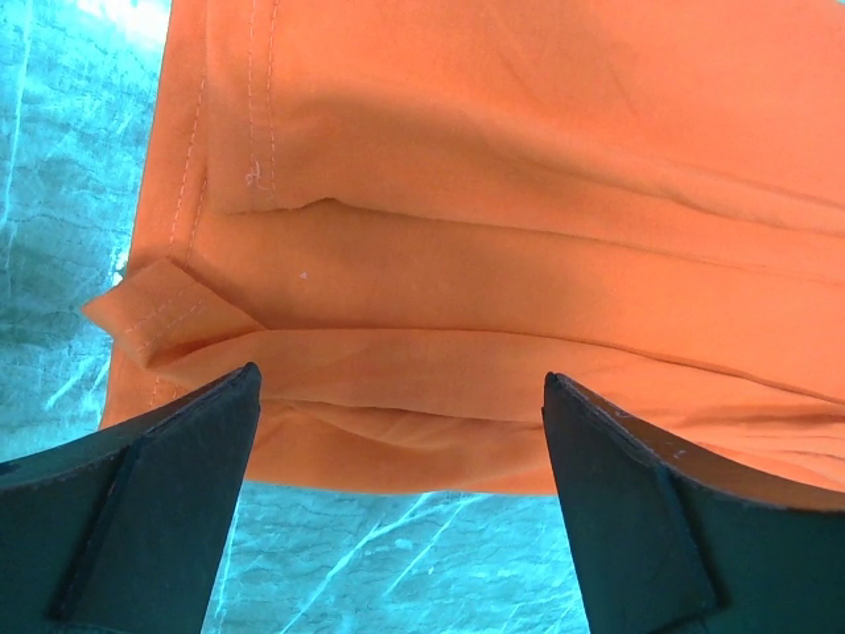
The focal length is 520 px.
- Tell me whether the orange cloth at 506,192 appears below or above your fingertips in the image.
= above
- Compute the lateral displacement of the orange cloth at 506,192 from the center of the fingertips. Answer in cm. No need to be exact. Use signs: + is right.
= +4
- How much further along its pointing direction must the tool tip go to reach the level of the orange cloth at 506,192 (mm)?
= 72
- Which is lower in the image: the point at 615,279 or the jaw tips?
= the jaw tips
